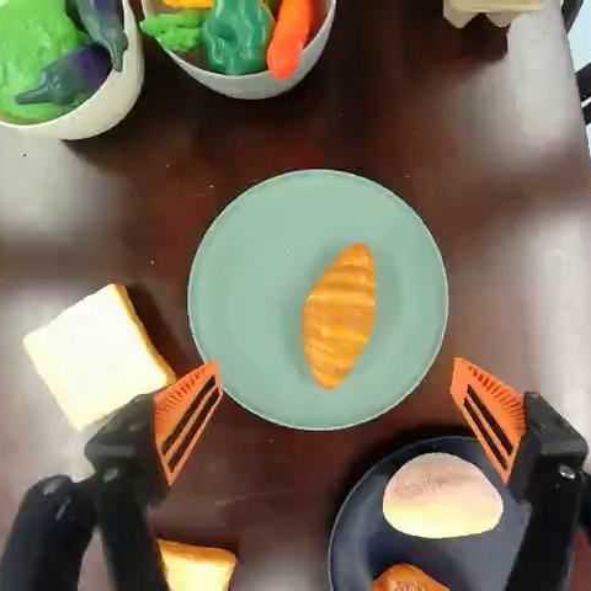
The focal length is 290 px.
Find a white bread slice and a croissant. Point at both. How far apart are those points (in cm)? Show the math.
White bread slice: at (95, 357), depth ≈ 28.9 cm
Croissant: at (339, 310), depth ≈ 26.1 cm
Offset in the image plane ≈ 24.6 cm
Depth offset = 28.9 − 26.1 = 2.8 cm
Straight-line distance = √(offset in the image plane² + depth offset²) = √(24.6² + 2.8²) = 24.8 cm
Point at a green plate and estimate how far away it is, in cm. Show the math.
Pixel: (262, 255)
Edge pixels: (188, 299), (447, 299)
Size in pixels = 447 − 188 = 259 px
Real size ≈ 25.7 cm
Distance from the camera = focal length × real size ÷ size in pixels = 290 × 25.7 ÷ 259 = 28.8 cm
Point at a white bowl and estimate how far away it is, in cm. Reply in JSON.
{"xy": [108, 105], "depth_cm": 25.5}
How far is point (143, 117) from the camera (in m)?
0.300
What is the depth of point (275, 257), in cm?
29.9
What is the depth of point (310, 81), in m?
0.301
